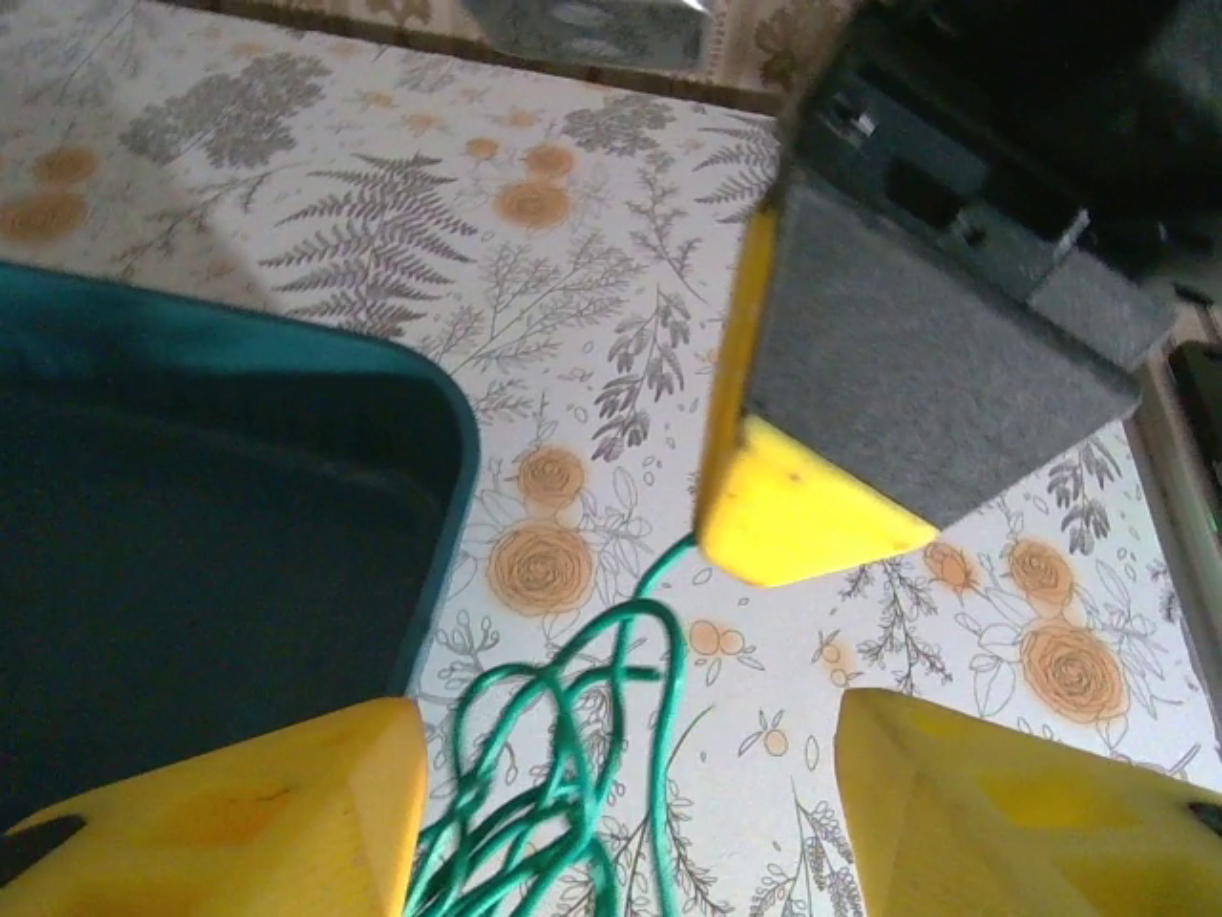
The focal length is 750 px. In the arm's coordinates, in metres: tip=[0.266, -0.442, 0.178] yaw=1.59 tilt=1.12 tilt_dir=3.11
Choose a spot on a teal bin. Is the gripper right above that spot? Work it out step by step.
Teal bin: pixel (235, 488)
Where the gripper would land: (585, 902)
Error right in the image ≈ -0.134 m
Error up in the image ≈ 0.133 m
Image right, in the arm's axes = (cos(yaw), sin(yaw)) = (cos(1.59), sin(1.59)) = (-0.019, 1.000)
Image up, in the arm's axes = (-sin(yaw), cos(yaw)) = (-1.000, -0.019)
Move = error right * image right + error up * image up = -0.134 * (-0.019, 1.000) + 0.133 * (-1.000, -0.019) = (-0.130, -0.137) m
New position = tip + move = (0.266, -0.442) + (-0.130, -0.137) = (0.136, -0.579) m
Distance to move = sqrt((-0.130)^2 + (-0.137)^2) = 0.189 m
Lined up (within 0.02 m)? 0.189 >= 0.02, so no
